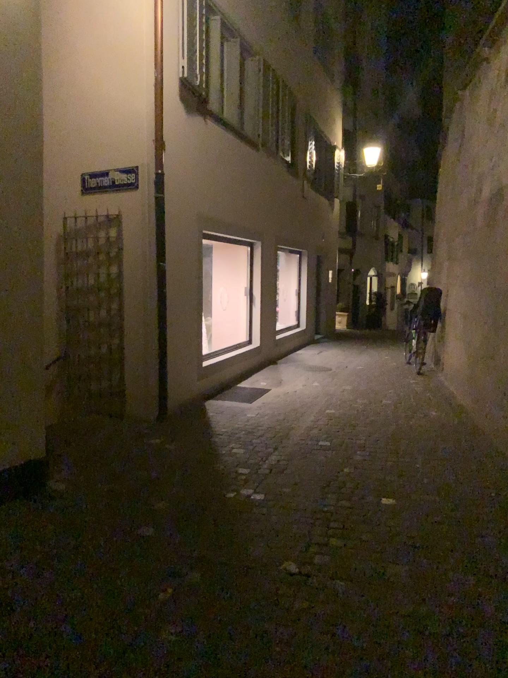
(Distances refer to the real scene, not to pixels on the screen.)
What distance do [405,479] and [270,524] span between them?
119cm

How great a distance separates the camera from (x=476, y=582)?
2828 mm

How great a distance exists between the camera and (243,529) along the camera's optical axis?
3.45 meters

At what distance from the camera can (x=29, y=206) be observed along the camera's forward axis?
3713 mm

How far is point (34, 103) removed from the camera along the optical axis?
3.69m

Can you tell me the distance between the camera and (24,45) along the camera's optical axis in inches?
141

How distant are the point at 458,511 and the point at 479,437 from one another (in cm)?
154

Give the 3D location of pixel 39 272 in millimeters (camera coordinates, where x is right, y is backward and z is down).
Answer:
(-1502, -3975, -413)

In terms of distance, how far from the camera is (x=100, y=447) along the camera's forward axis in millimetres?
4629

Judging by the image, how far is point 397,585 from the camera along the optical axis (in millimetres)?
2811

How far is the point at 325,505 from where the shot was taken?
3.76 meters

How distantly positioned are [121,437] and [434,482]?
8.46ft

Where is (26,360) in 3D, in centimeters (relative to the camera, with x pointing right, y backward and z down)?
(-154, -383, 19)

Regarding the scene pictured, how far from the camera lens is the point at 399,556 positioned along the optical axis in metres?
3.09

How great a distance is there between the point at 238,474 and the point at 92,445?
49.7 inches

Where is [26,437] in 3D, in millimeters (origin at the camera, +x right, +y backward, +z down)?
(-1564, -3898, 727)
